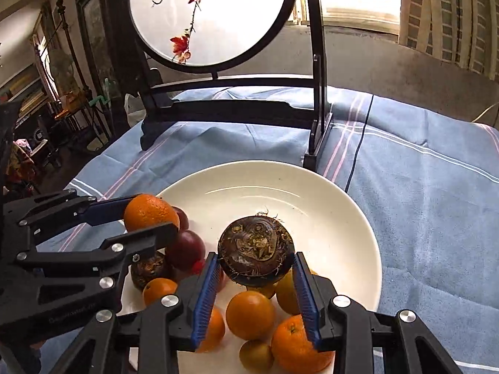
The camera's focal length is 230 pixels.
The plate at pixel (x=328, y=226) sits 0.218 meters from the camera.
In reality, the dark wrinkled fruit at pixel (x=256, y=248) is 0.040 meters wide.
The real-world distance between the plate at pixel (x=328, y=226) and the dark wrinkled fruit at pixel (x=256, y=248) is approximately 0.129 meters.
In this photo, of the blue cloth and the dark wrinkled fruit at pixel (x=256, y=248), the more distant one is the blue cloth.
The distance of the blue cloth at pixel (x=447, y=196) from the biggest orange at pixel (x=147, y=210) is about 0.340 meters.
